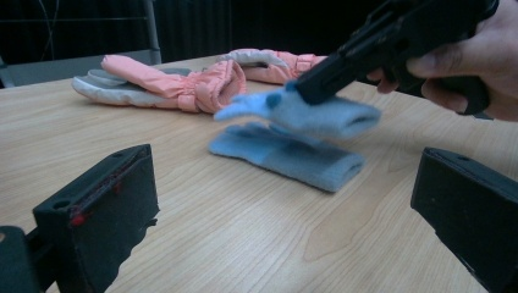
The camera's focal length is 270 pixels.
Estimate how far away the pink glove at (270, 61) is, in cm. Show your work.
Physical size ≈ 4.9 cm
Edge pixels: (269, 81), (271, 50)
Apparent size = √((271 − 269)² + (81 − 50)²) = 31 px
Depth = focal length × physical size ÷ apparent size = 270 × 4.9 ÷ 31 = 42.7 cm
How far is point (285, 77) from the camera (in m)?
0.420
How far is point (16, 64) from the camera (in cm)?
131.0
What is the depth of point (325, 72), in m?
0.195
